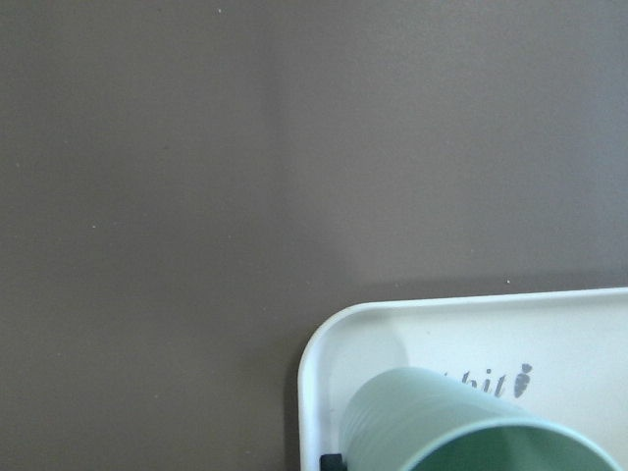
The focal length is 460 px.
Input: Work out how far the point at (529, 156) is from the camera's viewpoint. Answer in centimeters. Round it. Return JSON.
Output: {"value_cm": 21}
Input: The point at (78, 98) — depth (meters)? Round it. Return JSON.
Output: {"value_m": 0.19}
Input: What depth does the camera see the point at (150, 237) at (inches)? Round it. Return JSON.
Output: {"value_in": 8}
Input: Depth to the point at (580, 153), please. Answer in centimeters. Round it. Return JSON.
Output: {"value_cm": 22}
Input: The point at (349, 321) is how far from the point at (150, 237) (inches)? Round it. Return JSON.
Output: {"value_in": 4}
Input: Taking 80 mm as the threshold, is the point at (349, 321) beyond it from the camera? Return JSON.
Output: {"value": true}
